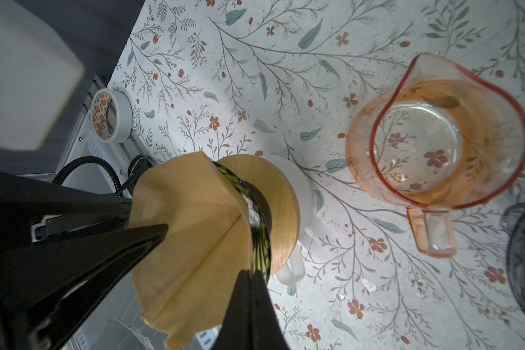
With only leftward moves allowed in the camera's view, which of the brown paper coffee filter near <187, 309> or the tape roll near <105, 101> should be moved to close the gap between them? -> the brown paper coffee filter
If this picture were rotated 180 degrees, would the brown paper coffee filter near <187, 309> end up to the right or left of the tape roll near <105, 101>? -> left
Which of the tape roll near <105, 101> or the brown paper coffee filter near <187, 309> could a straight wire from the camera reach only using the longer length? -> the tape roll
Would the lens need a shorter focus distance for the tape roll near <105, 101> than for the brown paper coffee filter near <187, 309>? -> no
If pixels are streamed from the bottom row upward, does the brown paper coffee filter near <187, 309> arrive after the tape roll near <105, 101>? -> no
